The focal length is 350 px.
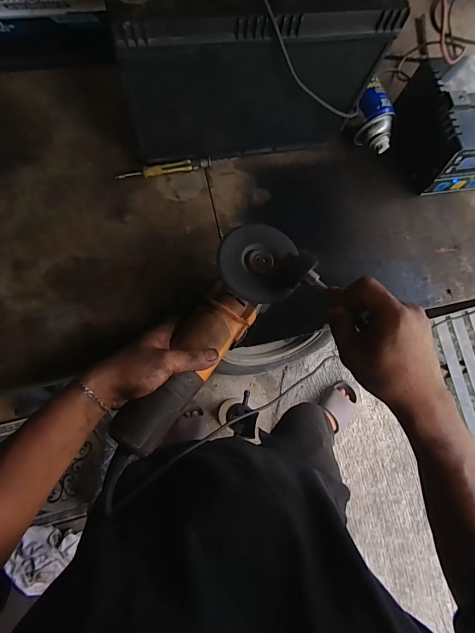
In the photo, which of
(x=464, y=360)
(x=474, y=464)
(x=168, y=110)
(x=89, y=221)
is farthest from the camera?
(x=464, y=360)

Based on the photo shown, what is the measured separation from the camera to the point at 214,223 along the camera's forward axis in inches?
19.55

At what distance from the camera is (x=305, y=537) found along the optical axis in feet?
1.05

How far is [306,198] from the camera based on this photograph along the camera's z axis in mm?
531

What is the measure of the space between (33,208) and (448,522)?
1.968ft

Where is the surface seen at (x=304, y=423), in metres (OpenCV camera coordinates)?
(0.143, 0.229, 0.762)

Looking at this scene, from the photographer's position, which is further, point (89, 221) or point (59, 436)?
point (89, 221)

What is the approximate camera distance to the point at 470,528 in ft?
1.05

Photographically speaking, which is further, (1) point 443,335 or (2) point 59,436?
(1) point 443,335

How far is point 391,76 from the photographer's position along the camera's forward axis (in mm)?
596

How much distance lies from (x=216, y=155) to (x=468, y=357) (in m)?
1.35

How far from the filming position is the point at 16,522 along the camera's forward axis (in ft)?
0.98

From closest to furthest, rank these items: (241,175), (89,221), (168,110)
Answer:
(168,110) < (89,221) < (241,175)

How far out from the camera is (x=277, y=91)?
0.42 m

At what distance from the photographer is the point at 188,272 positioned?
476 mm

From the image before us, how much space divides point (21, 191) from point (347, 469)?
1.33 metres

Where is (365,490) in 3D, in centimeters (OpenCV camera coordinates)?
(47.3, 64.6, 132.8)

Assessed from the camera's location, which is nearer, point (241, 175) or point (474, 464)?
point (474, 464)

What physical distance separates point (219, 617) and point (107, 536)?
145 mm

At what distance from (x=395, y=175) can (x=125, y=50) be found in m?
0.43

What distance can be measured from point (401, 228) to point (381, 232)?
3.7 centimetres

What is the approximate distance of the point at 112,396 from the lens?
1.115 feet

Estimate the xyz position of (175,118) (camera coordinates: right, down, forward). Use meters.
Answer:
(-0.077, -0.245, 0.430)
